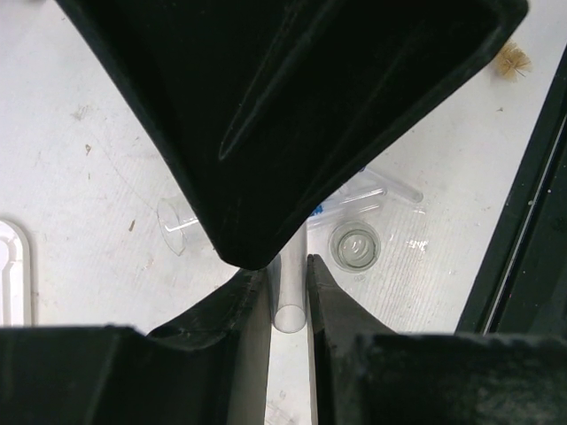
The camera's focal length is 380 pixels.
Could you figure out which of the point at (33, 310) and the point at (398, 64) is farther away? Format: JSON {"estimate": "point at (33, 310)"}
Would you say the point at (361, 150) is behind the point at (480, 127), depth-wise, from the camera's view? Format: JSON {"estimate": false}
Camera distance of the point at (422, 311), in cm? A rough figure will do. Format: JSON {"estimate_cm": 38}
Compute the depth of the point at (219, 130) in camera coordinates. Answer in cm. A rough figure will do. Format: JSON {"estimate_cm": 7}
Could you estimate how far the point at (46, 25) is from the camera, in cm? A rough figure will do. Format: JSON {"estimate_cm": 41}
